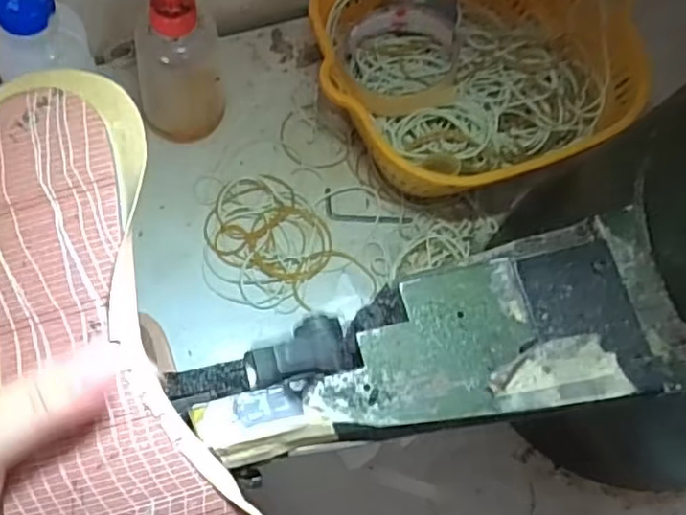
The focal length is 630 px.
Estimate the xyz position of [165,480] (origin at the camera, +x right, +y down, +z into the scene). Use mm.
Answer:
(-61, 76, 203)

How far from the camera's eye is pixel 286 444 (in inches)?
10.44

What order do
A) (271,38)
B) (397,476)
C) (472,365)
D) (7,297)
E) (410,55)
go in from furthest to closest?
1. (271,38)
2. (410,55)
3. (397,476)
4. (472,365)
5. (7,297)

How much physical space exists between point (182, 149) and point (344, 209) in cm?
13.6

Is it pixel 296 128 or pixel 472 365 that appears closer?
pixel 472 365

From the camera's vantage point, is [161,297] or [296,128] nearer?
[161,297]

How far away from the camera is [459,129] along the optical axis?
469 millimetres

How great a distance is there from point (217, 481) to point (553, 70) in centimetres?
40.4

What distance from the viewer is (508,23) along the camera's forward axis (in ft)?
1.852

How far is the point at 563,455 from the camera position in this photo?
58.5cm

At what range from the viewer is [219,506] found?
0.679 feet

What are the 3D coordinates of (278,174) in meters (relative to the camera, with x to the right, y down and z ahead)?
(-0.053, -0.063, 0.505)

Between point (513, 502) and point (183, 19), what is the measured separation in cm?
39.1

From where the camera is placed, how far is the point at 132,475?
0.200 m

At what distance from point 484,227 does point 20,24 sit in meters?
0.346

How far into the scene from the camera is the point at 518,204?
511 millimetres

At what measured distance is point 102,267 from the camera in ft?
0.729

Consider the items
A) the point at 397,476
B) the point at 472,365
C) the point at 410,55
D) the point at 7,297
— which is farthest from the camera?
the point at 410,55

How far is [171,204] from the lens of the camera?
1.591 ft

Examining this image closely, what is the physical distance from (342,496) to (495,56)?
1.079 ft

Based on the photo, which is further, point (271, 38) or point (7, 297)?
point (271, 38)

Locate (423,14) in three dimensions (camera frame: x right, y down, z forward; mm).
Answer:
(51, -167, 491)

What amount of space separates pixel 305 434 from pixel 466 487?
225mm
